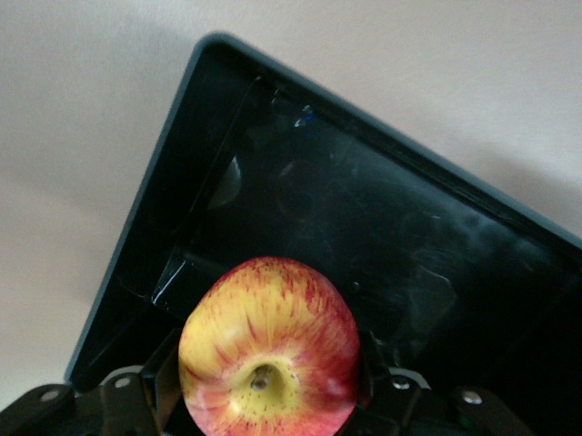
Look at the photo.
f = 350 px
(1) Quick one: depth of the black box at (364, 209)?
1) 112.6 cm 2) 27.6 cm 3) 55.8 cm
Solution: 2
(2) Estimate the distance that separates the black box at (364, 209) and the apple at (268, 349).
1) 10.2 cm 2) 5.8 cm 3) 17.8 cm
Solution: 3
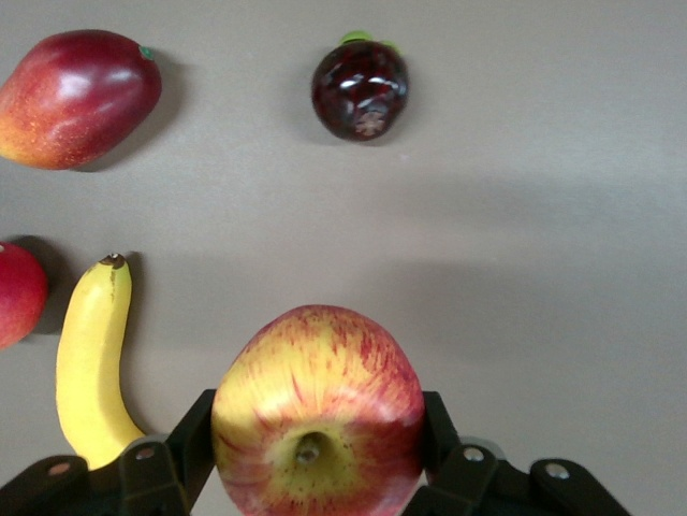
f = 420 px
(3) Quick one: depth of the banana at (91, 364)?
1) 29.9 cm 2) 15.1 cm
Solution: 1
(4) Estimate the distance that separates the plain red fruit at (20, 291) and the apple at (318, 411).
1) 123.4 cm 2) 26.7 cm 3) 57.4 cm
Solution: 2
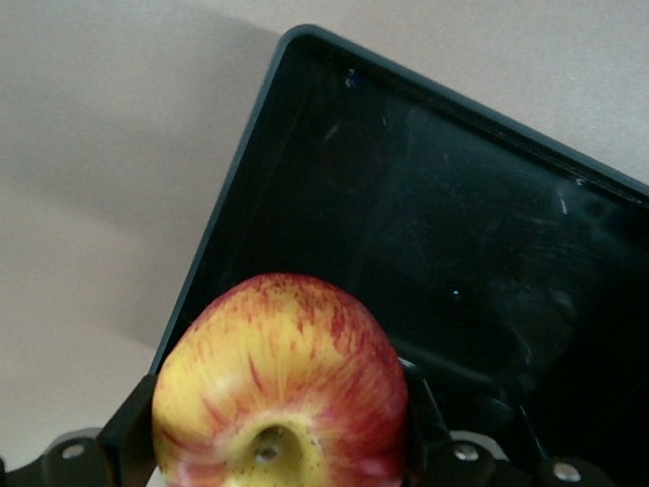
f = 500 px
(5) Quick one: depth of the box at (440, 220)?
1) 33.2 cm 2) 9.2 cm 3) 17.5 cm
Solution: 1
(6) Estimate the distance that separates the box at (440, 220) and point (291, 386).
1) 23.4 cm 2) 11.9 cm 3) 6.0 cm
Solution: 1
